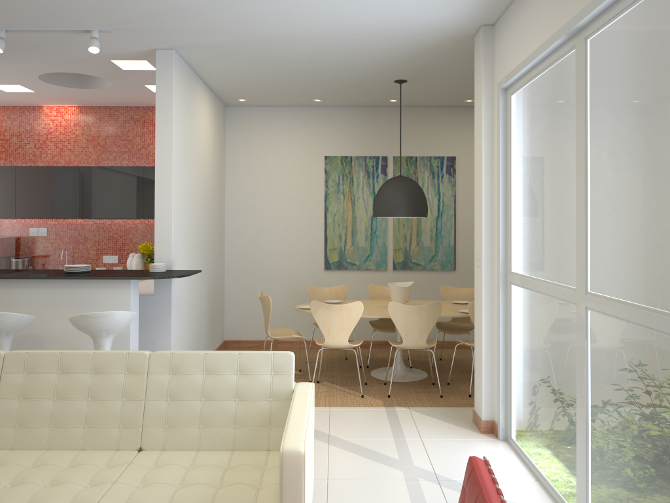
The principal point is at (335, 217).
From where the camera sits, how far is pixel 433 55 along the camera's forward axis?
540 centimetres

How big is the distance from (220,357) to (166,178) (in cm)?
250

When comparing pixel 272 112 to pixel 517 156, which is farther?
pixel 272 112

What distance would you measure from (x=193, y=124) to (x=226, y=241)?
7.04ft

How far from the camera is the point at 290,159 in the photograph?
767 centimetres

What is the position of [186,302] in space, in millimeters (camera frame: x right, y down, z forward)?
(-1455, 830, 5663)

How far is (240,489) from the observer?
101 inches

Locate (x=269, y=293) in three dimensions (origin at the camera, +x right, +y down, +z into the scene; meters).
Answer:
(-0.86, 1.01, 7.65)

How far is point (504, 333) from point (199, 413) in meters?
2.39

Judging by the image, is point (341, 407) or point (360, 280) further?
point (360, 280)

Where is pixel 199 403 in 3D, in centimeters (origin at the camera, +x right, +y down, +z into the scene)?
(-72, 98, 306)

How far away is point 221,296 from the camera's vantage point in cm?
743

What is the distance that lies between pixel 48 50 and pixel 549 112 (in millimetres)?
4384

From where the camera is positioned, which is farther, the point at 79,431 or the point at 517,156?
the point at 517,156

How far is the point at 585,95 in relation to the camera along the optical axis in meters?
3.02

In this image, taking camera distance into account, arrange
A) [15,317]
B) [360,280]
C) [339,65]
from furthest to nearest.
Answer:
[360,280]
[339,65]
[15,317]

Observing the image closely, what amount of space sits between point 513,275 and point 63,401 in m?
3.01

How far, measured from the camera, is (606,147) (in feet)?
9.17

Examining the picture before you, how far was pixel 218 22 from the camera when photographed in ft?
14.9

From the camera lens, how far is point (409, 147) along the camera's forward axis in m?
7.67

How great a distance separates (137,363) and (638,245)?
2.53 meters

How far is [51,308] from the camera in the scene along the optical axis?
14.9 feet

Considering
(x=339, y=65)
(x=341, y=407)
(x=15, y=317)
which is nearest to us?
(x=15, y=317)
